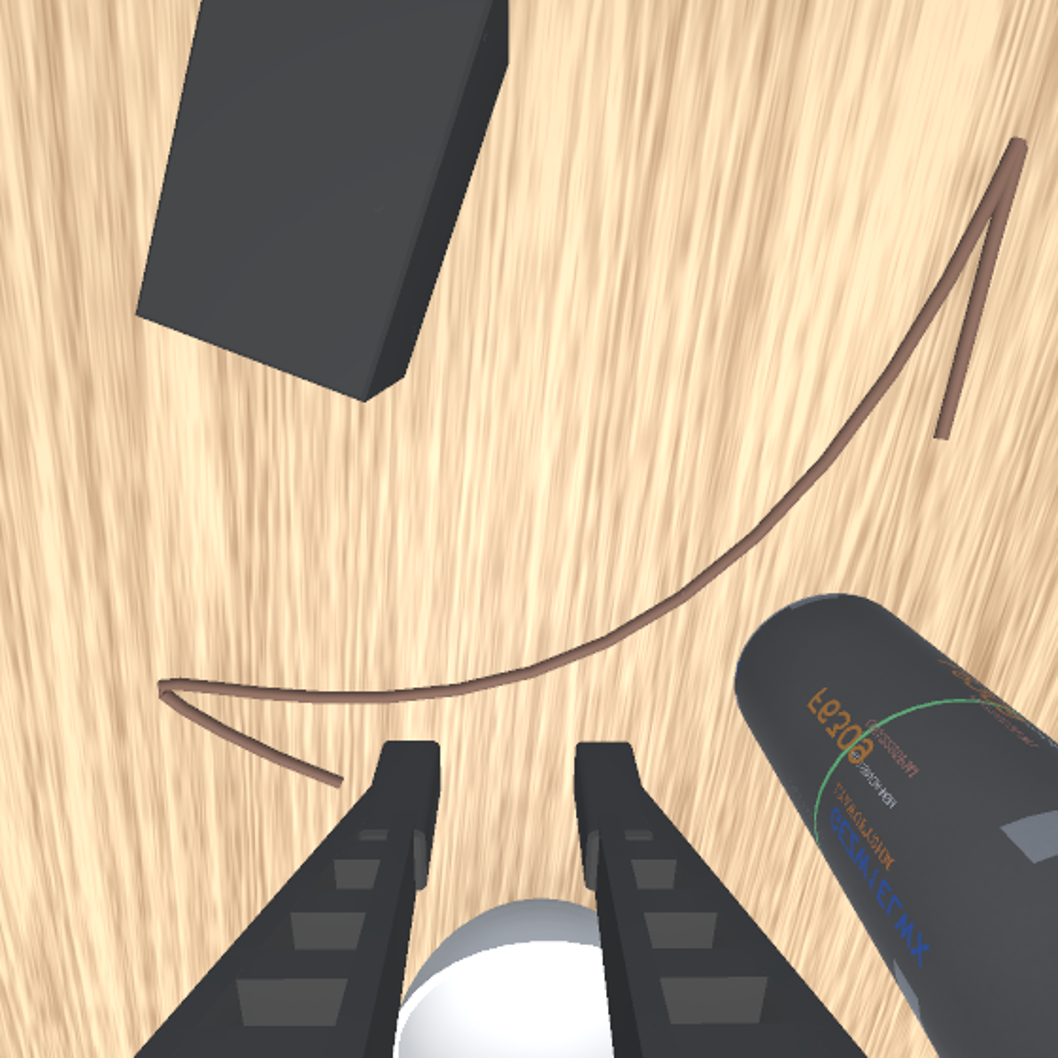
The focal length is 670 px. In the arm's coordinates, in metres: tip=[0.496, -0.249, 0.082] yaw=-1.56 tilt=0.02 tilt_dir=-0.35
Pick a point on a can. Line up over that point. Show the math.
Can: pixel (919, 815)
Going straight down, the gripper lands at: (507, 538)
Offset right in the image ≈ 0.074 m
Offset up in the image ≈ -0.024 m
Image right, in the arm's axes = (cos(yaw), sin(yaw)) = (cos(-1.56), sin(-1.56)) = (0.011, -1.000)
Image up, in the arm's axes = (-sin(yaw), cos(yaw)) = (1.000, 0.011)
Move = offset right × image right + offset up × image up = 0.074 × (0.011, -1.000) + (-0.024) × (1.000, 0.011) = (-0.023, -0.074) m
New position = tip + move = (0.496, -0.249) + (-0.023, -0.074) = (0.473, -0.323) m
Distance to move = √((-0.023)² + (-0.074)²) = 0.077 m
Lined up before the move (within 0.02 m)? 0.077 ≥ 0.02, so no
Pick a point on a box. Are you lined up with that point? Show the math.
Box: pixel (322, 178)
Going straight down, the gripper lands at: (507, 538)
Offset right in the image ≈ -0.032 m
Offset up in the image ≈ 0.080 m
Image right, in the arm's axes = (cos(yaw), sin(yaw)) = (cos(-1.56), sin(-1.56)) = (0.011, -1.000)
Image up, in the arm's axes = (-sin(yaw), cos(yaw)) = (1.000, 0.011)
Move = offset right × image right + offset up × image up = -0.032 × (0.011, -1.000) + 0.080 × (1.000, 0.011) = (0.080, 0.033) m
New position = tip + move = (0.496, -0.249) + (0.080, 0.033) = (0.576, -0.216) m
Distance to move = √(0.080² + 0.033²) = 0.087 m
Lined up (within 0.02 m)? 0.087 ≥ 0.02, so no
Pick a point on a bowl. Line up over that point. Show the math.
Bowl: pixel (511, 989)
Going straight down, the gripper lands at: (507, 538)
Offset right in the image ≈ 0.003 m
Offset up in the image ≈ -0.166 m
Image right, in the arm's axes = (cos(yaw), sin(yaw)) = (cos(-1.56), sin(-1.56)) = (0.011, -1.000)
Image up, in the arm's axes = (-sin(yaw), cos(yaw)) = (1.000, 0.011)
Move = offset right × image right + offset up × image up = 0.003 × (0.011, -1.000) + (-0.166) × (1.000, 0.011) = (-0.166, -0.005) m
New position = tip + move = (0.496, -0.249) + (-0.166, -0.005) = (0.330, -0.254) m
Distance to move = √((-0.166)² + (-0.005)²) = 0.166 m
Lined up before the move (within 0.02 m)? 0.166 ≥ 0.02, so no
